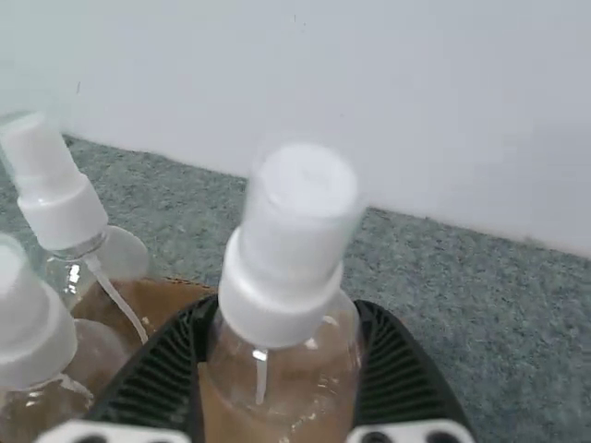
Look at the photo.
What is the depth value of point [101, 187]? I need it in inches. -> 13.5 in
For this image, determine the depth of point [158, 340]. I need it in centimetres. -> 9.8 cm
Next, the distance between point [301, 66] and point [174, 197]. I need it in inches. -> 5.7 in
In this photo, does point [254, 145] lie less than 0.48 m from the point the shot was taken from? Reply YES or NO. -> YES
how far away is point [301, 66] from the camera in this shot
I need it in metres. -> 0.272 m
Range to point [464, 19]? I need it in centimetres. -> 22.6 cm
